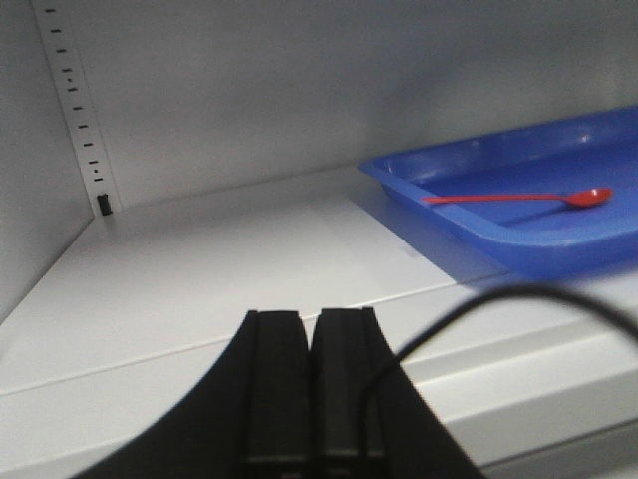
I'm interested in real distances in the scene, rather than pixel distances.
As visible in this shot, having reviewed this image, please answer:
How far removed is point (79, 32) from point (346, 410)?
531 mm

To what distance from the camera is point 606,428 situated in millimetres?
178

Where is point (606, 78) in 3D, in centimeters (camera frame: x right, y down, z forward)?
(37.5, -17.7, 62.9)

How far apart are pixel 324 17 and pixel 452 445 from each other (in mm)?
537

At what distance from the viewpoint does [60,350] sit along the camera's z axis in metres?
0.25

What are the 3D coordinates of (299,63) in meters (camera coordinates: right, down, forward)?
(-0.012, -0.173, 0.551)

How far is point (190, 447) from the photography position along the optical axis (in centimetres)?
6.8

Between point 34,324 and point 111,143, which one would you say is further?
point 111,143

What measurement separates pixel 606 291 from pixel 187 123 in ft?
1.44

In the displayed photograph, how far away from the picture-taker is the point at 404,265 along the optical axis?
28.5 cm

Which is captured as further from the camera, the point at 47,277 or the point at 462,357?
the point at 47,277

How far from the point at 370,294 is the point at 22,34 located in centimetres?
38.8

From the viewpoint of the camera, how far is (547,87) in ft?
2.02

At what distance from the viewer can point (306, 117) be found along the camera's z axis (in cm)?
56.7

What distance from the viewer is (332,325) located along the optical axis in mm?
107

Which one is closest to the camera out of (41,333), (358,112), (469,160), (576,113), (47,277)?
(41,333)

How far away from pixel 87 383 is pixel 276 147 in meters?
0.39

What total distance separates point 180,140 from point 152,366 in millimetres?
366

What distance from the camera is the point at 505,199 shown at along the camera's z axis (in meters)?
0.36

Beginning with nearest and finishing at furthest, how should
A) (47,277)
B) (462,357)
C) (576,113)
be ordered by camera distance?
(462,357)
(47,277)
(576,113)

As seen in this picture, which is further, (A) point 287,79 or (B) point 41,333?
(A) point 287,79

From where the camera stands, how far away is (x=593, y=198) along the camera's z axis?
31.6cm

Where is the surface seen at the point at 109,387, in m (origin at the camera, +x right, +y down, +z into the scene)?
(-0.086, 0.073, 0.211)
